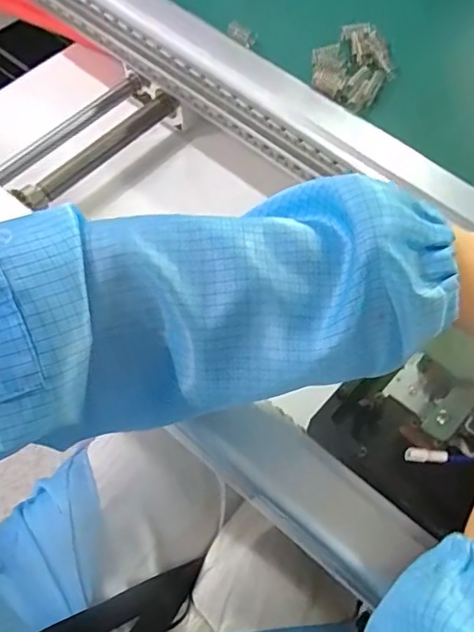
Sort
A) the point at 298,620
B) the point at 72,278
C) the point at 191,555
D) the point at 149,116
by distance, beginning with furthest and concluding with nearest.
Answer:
the point at 149,116, the point at 191,555, the point at 298,620, the point at 72,278

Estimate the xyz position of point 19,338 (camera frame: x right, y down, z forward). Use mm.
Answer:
(-93, 11, 235)

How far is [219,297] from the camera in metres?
0.25

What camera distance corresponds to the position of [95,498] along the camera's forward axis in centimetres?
52.0

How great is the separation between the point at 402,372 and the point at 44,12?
592mm

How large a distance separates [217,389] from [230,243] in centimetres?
7.2

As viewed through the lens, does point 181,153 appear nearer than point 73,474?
No

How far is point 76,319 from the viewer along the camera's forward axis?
0.24m

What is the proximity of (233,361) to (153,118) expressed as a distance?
1.417ft

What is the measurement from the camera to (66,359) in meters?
0.24

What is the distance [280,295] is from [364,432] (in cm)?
14.1

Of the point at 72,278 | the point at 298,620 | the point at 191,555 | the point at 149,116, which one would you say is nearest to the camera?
the point at 72,278

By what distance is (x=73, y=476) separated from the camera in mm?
541

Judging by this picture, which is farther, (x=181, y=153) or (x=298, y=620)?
(x=181, y=153)

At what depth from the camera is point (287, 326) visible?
25.3 centimetres

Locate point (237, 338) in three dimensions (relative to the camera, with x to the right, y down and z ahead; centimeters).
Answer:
(0.0, 1.2, 25.7)

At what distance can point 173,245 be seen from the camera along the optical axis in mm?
262

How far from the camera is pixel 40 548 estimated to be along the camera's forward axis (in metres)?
0.49

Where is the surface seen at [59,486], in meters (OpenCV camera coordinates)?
(-0.183, 0.177, 0.538)

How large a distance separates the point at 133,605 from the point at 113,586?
2.7cm

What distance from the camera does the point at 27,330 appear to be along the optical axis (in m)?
0.23

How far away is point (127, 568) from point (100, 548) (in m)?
0.03

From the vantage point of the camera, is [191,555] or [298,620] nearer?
[298,620]
